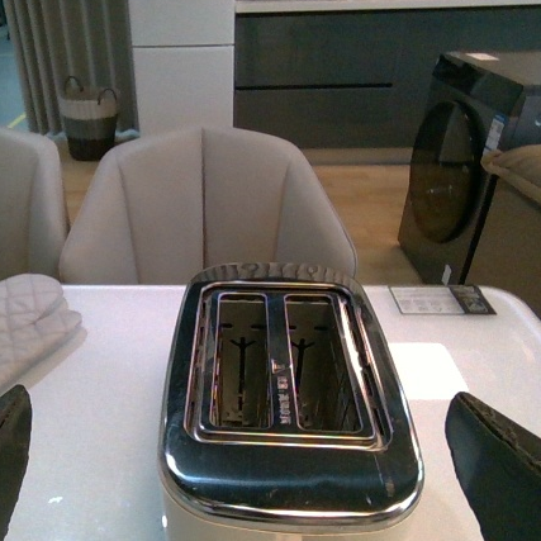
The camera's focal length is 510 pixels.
(1) Where's the toaster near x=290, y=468 relative to you, gripper frame, all three ways in inches?
Solution: 1.7 inches to the right, 5.7 inches down and 4.4 inches forward, relative to the hand.
